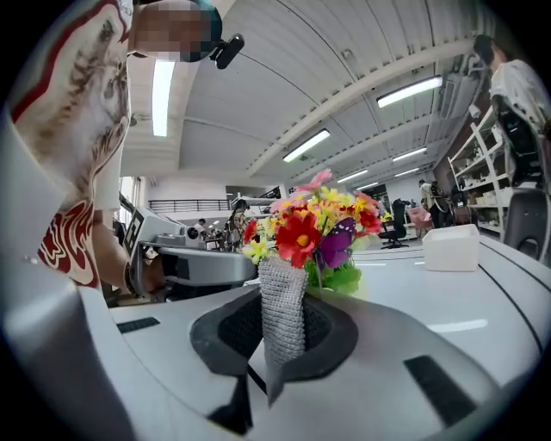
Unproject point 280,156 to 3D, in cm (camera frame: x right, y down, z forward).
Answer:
(8.1, -172.6, 337.9)

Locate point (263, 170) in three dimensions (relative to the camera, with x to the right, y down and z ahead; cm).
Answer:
(-45.9, -157.3, 402.3)

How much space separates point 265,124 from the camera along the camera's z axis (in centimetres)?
219.5

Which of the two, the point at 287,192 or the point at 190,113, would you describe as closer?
the point at 190,113

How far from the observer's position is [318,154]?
363.4 cm

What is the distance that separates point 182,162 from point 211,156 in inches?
29.39

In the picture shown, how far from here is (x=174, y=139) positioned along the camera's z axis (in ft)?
6.349

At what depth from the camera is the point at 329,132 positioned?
210.9cm

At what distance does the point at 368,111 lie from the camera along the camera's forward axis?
1.907 meters

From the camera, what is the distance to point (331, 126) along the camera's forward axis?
2.422 metres

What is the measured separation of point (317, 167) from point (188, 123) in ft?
12.987

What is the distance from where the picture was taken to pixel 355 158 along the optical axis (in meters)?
3.936

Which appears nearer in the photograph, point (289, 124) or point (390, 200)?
point (289, 124)

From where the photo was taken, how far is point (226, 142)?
249.0cm

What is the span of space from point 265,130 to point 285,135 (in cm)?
44.4

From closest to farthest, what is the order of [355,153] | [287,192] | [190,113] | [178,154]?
[190,113], [178,154], [355,153], [287,192]

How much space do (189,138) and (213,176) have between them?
1554mm

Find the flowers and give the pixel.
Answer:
[316,234]
